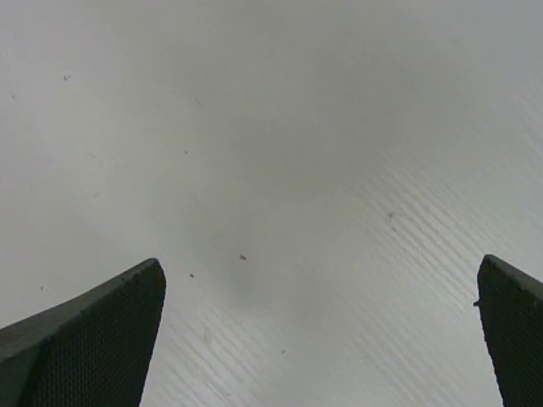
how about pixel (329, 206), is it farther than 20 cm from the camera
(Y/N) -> Y.
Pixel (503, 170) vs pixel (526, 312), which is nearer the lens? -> Pixel (526, 312) is closest.
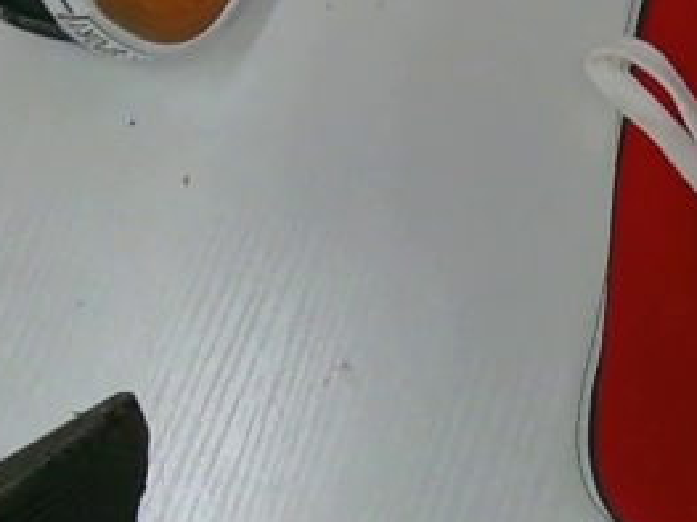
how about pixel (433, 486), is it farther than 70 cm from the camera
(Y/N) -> N.
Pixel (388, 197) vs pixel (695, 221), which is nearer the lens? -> Pixel (695, 221) is closest.
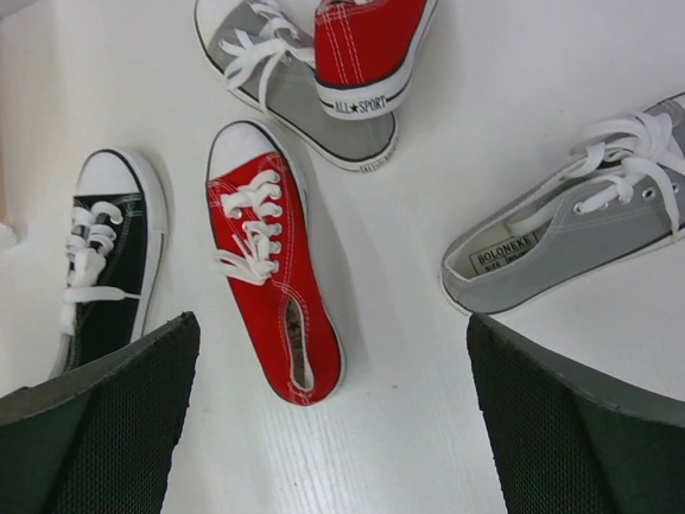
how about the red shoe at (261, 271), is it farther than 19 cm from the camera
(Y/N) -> Y.
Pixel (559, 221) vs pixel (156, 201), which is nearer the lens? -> Pixel (559, 221) is closest.
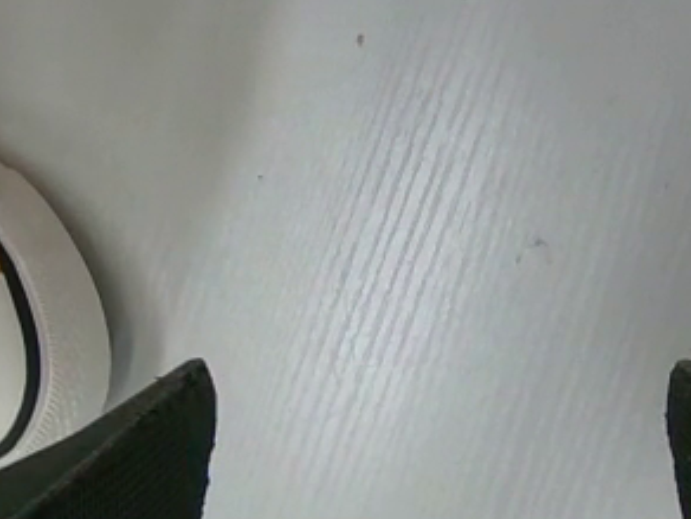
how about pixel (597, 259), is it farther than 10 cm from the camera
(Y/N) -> Y.
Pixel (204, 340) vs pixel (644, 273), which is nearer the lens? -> Pixel (644, 273) is closest.
